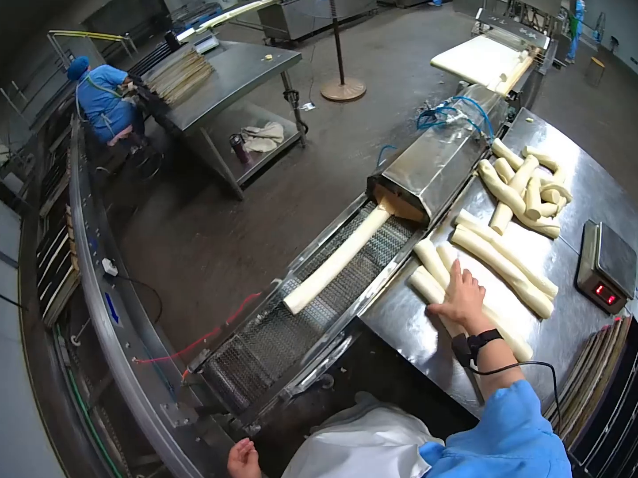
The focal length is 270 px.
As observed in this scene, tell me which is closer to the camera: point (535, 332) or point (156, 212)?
point (535, 332)

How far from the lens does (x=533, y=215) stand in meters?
0.609

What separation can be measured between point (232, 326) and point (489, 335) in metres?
0.611

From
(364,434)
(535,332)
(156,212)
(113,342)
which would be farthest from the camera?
(156,212)

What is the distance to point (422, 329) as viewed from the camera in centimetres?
59.1

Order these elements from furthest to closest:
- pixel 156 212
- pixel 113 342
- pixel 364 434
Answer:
pixel 156 212 > pixel 113 342 > pixel 364 434

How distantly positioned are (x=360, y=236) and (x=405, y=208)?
0.140m

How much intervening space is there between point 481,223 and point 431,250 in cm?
18.7

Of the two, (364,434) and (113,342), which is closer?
(364,434)

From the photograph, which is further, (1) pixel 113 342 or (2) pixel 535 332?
(1) pixel 113 342

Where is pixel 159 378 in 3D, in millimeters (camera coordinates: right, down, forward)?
(-540, 470, 718)

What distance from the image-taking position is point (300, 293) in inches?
25.16

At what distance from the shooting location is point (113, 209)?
201.8cm

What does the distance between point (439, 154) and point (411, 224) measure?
0.702 ft

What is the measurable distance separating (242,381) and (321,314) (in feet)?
0.886

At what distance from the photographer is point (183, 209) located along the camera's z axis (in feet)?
6.305

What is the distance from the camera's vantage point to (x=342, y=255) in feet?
2.281

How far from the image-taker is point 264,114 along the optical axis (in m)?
1.946

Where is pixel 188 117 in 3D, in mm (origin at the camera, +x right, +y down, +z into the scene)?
(-643, -597, 1133)

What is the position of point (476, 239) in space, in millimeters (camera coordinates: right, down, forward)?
(415, 2, 632)

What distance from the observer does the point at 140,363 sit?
668mm

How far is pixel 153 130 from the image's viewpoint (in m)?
1.969

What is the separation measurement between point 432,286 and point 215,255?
55.21 inches
